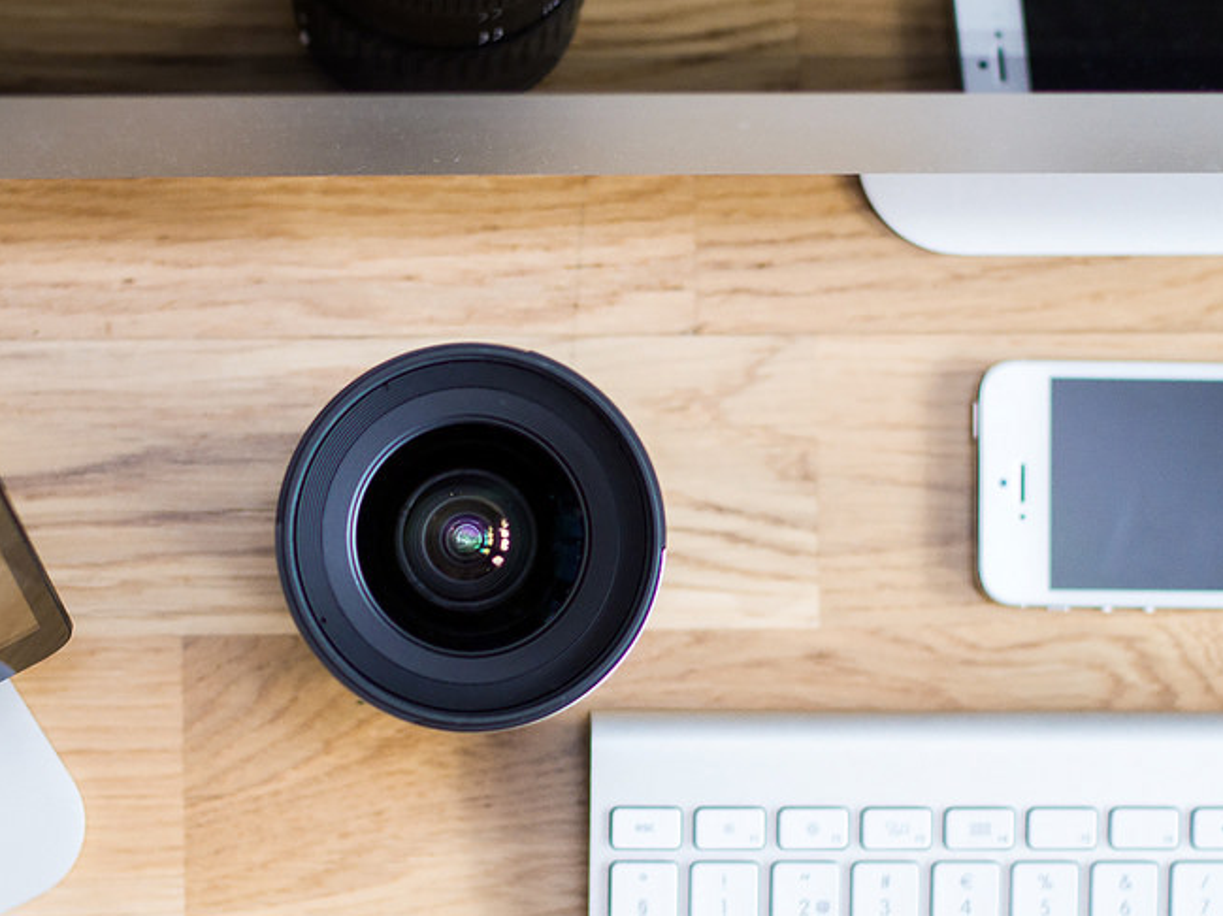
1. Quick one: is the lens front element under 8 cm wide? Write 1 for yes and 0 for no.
1
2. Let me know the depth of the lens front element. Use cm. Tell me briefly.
Approximately 42.4 cm.
